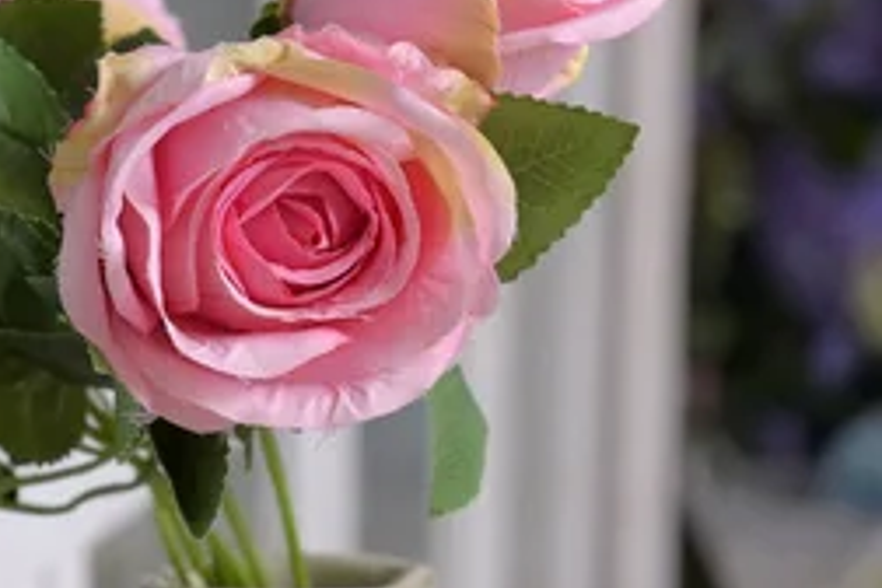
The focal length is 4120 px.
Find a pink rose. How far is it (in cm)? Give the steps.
Location: (278, 229)
Endpoints: (64, 236), (512, 222)
Apparent span = sqrt((512 - 64)**2 + (236 - 222)**2) = 448 px
Actual span ~ 10.9 cm
Distance from the camera = focal length * actual span / apparent span = 4120 * 10.9 / 448 = 100.2 cm
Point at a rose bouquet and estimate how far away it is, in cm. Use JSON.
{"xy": [124, 215], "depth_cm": 99.8}
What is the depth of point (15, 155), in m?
1.043
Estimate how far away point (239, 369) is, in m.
0.990
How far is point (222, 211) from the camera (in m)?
0.996
